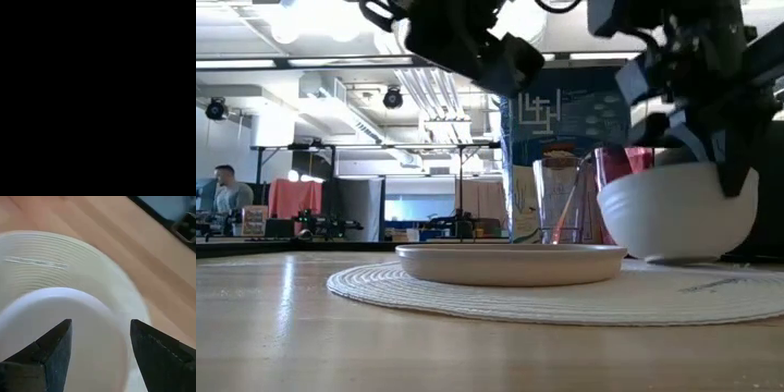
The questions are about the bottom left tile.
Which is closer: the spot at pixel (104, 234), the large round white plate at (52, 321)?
The large round white plate at (52, 321), by the look of it.
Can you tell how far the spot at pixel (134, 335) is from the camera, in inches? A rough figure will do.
Depth: 4 inches.
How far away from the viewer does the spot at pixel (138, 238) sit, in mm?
About 332 millimeters.
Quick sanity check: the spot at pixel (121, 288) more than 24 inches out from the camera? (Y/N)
N
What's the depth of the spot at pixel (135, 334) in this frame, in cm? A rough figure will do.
Maybe 10 centimeters.
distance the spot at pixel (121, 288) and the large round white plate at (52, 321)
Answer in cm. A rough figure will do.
It's about 12 centimeters.
